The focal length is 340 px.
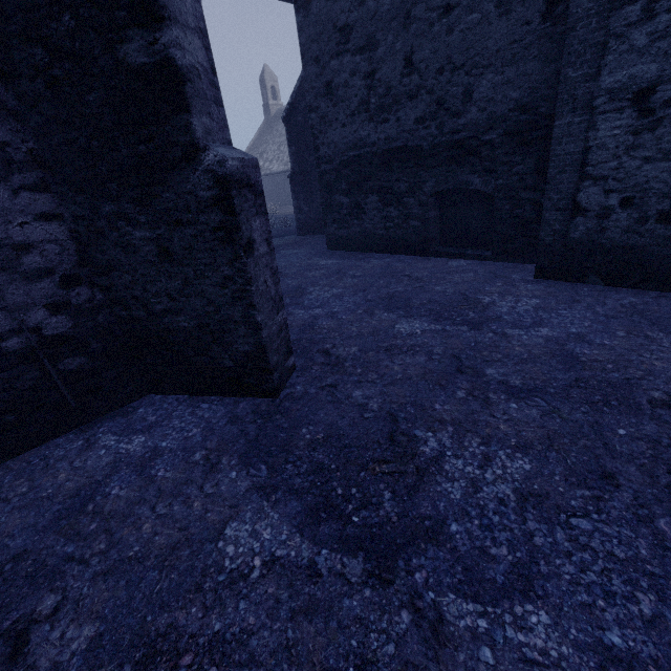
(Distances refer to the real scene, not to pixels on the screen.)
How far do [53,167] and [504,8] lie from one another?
6713mm

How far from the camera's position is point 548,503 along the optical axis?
215 centimetres

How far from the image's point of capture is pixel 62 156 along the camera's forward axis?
2.86m

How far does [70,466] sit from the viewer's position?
3.04 metres

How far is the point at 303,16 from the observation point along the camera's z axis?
7801 millimetres

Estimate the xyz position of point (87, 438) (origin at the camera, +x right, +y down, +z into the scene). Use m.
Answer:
(-2.49, 1.04, 3.37)

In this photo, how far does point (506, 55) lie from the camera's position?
18.0 feet

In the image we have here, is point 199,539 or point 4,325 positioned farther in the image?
point 4,325

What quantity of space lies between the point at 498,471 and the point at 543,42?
6.41 metres

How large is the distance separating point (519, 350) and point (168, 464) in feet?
12.4

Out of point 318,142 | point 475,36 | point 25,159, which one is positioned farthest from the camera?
point 318,142

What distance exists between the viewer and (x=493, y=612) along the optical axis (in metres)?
1.68

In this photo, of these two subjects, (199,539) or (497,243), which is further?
(497,243)

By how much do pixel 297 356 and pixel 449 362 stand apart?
1869mm

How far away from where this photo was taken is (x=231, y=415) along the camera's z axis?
3.41 metres

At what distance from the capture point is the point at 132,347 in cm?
370

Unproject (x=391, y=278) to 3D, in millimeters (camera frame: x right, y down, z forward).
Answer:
(1150, -1172, 6879)

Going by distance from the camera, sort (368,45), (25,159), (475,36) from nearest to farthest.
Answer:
1. (25,159)
2. (475,36)
3. (368,45)

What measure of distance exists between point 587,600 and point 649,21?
19.4 ft

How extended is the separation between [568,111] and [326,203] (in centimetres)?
607

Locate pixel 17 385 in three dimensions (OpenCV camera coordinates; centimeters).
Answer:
(-297, 47, 314)

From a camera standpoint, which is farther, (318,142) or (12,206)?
(318,142)

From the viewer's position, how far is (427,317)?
195 inches
